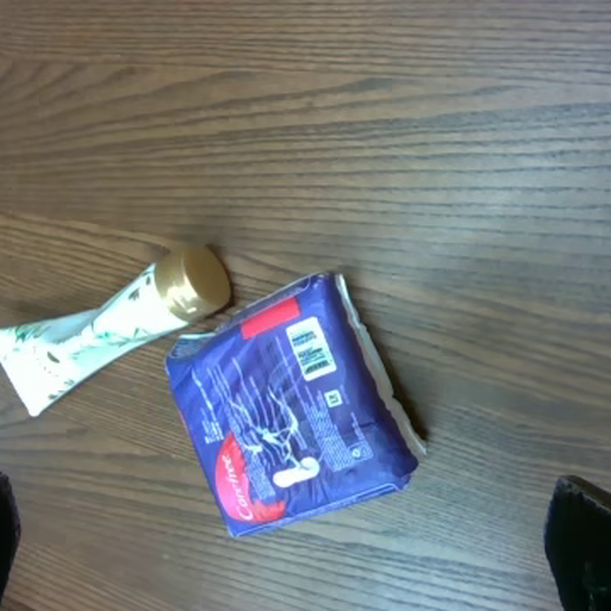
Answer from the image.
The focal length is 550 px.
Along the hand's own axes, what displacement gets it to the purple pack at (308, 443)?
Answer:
right by 0.6 inches / down by 5.2 inches / forward by 7.1 inches
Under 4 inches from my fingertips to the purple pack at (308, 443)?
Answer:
no
